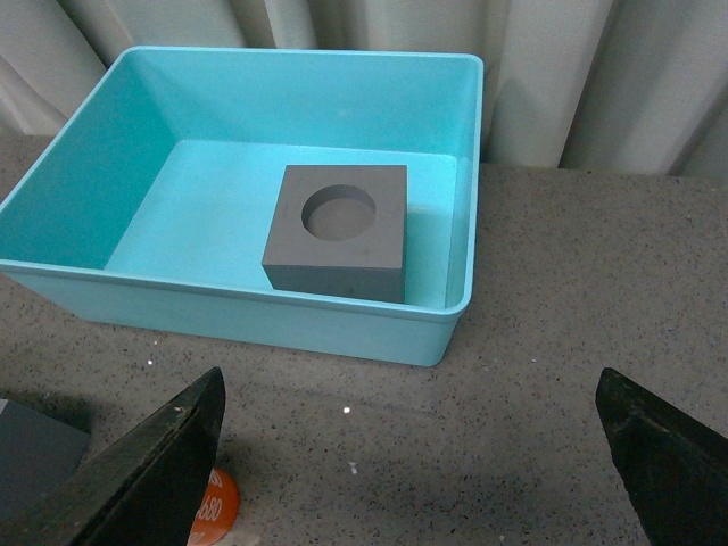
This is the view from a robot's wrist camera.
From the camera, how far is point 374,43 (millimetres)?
382 mm
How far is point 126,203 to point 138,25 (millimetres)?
153 mm
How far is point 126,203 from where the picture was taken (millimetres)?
416 mm
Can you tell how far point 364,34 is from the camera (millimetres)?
388 mm
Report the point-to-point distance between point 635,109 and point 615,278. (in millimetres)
156 mm
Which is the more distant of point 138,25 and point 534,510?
Point 138,25
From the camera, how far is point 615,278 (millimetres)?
354 mm
